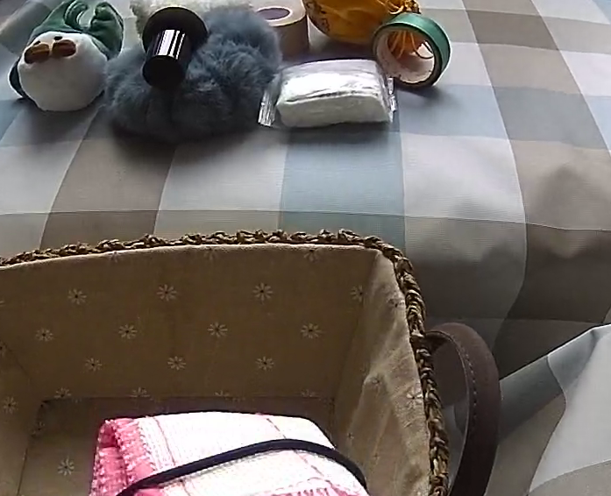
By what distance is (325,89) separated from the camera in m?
0.357

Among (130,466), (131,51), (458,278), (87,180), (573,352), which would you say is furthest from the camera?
(131,51)

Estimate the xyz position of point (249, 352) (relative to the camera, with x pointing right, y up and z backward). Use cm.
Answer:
(-2.8, -5.3, -32.7)

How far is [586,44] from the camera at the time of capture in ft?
1.483

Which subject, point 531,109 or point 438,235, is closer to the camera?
point 438,235

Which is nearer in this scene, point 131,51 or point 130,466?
point 130,466

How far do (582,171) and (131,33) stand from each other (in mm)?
345

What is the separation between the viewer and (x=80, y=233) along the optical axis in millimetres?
327

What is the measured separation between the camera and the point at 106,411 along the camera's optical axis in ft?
1.105

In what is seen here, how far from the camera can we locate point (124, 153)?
0.363 meters

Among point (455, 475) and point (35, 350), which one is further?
point (35, 350)

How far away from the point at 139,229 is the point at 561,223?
215 mm

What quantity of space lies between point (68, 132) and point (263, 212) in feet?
0.486

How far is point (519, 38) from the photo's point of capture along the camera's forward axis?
0.455 meters

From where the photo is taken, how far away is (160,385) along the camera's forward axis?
0.338 m

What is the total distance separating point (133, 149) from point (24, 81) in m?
0.091

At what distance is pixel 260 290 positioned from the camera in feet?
1.009

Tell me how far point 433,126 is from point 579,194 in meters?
0.091

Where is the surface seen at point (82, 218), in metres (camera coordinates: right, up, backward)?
(-0.116, 0.018, -0.331)

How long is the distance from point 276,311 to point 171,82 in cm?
13.7

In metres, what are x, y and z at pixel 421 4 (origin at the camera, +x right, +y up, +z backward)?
(0.095, 0.198, -0.500)

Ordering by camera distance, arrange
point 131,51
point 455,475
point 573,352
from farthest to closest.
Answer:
point 131,51
point 573,352
point 455,475

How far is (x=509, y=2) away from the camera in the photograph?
0.506m
